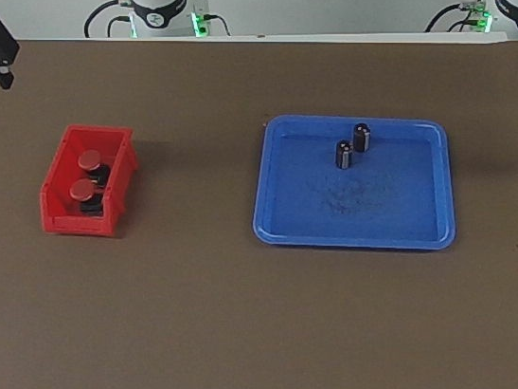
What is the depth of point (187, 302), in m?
0.90
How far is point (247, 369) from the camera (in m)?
0.85
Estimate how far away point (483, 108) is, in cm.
114.5
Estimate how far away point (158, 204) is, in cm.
100.2
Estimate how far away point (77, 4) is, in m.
1.91
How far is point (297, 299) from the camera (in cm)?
91.2
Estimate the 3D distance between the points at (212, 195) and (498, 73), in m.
0.63
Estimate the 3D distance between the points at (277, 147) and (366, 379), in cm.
43.4
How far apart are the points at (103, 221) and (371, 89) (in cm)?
55.5
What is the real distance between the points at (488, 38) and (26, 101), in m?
0.95
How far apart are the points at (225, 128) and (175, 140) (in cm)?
9.5
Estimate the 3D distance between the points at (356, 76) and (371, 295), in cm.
46.6
